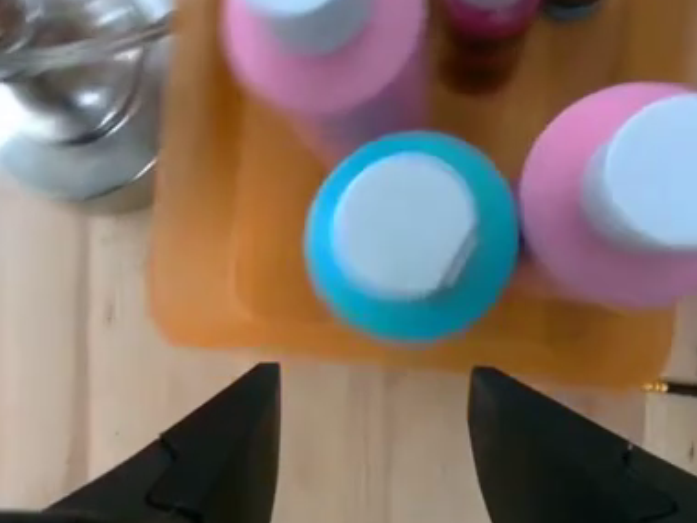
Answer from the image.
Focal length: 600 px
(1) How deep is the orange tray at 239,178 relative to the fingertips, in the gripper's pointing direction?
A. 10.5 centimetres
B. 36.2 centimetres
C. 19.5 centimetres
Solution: C
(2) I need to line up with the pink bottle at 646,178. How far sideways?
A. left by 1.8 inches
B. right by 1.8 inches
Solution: B
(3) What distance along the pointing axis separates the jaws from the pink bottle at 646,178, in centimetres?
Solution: 0.8 centimetres
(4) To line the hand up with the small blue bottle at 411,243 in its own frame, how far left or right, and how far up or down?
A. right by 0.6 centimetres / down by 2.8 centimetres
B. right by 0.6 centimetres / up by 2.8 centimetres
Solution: B
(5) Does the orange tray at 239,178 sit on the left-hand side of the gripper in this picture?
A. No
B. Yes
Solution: B
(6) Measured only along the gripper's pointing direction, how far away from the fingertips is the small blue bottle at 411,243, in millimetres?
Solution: 11 millimetres
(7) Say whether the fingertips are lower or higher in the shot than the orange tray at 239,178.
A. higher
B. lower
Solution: B
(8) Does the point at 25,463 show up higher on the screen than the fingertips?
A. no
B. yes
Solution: A
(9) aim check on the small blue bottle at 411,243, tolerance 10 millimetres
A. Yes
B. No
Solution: B
